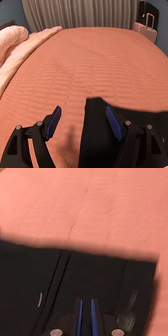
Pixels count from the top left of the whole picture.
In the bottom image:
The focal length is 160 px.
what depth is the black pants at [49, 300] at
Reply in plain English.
Somewhere near 6.9 inches.
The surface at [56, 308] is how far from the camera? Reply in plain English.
Looks like 6.6 inches.
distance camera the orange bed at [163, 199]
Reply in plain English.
It's roughly 10.7 inches from the lens.
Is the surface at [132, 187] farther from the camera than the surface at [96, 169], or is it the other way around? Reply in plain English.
the surface at [96, 169]
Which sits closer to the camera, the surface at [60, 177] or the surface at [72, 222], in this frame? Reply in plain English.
The surface at [72, 222] is closest.
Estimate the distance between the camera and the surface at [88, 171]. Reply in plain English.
That's 16.2 inches.
